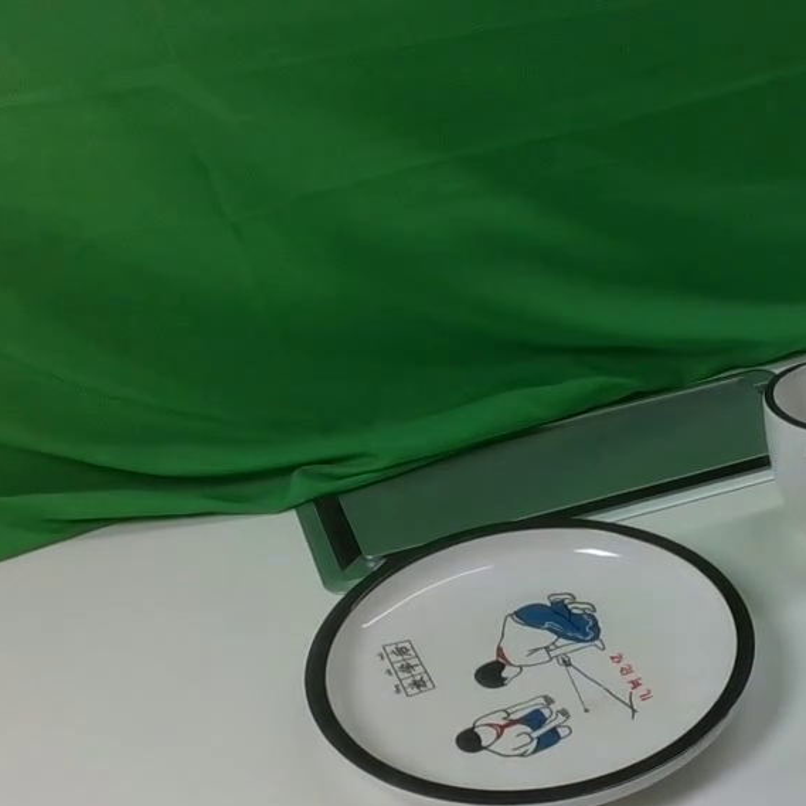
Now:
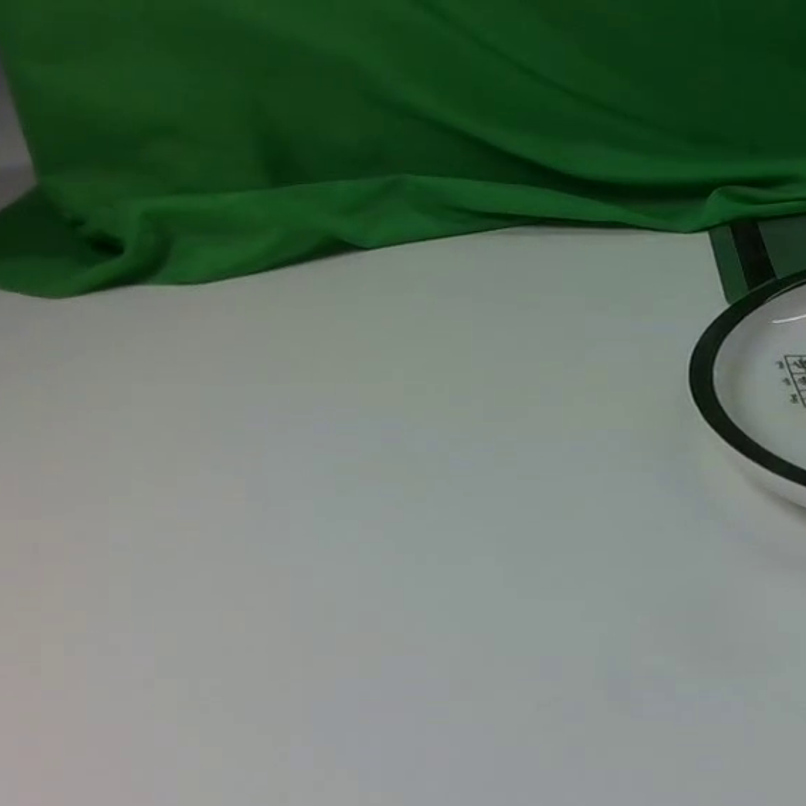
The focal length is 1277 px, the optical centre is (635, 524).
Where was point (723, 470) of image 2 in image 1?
[348, 770]
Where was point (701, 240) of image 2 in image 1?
[290, 517]
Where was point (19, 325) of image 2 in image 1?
out of view
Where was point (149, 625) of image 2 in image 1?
out of view
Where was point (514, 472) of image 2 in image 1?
out of view
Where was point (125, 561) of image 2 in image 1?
out of view
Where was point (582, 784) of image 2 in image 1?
out of view
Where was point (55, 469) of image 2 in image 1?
out of view
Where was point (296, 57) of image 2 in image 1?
out of view
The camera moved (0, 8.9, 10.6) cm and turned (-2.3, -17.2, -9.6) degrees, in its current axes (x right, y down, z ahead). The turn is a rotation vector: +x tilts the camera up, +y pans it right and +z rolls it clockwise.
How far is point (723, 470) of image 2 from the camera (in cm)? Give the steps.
Match in image 1: (348, 770)
Lens distortion: small
With the camera's turn undone = (348, 770) rotated by (2.3, 17.2, 9.6) degrees = (704, 694)
Shift in y = 694 - 470 = 224 px
Pixels from centre = 694 - 524 = 170 px
Depth = (focal length · move down - pixels from centre · move ahead) / shift = (1277 · 8.9 - 170 · 10.6) / 224 = (11365.3 - 1802) / 224 = 9563.3 / 224 = 42.7 cm
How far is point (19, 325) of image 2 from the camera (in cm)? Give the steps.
Match in image 1: out of view, so can't triangulate
Estimated depth ≈ 56.7 cm
